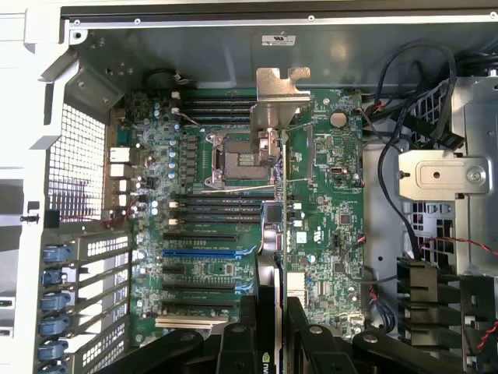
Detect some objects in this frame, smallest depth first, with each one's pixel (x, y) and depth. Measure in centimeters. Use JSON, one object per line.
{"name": "black cable", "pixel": [398, 128], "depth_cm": 32.4}
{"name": "black cable", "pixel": [147, 75], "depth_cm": 34.8}
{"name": "red wire", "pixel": [108, 224], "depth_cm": 35.3}
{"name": "green motherboard", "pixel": [198, 195], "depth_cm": 37.7}

